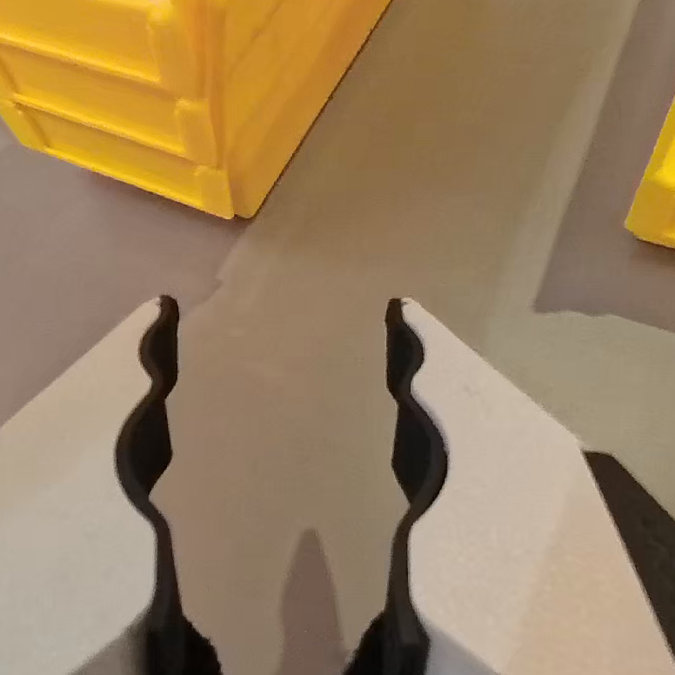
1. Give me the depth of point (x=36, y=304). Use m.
Point (x=36, y=304) sits about 0.264 meters away.
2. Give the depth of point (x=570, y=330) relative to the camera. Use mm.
About 252 millimeters from the camera.
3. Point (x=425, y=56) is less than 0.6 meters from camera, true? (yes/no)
Yes.
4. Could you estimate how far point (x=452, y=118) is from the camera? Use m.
It's 0.300 meters away.
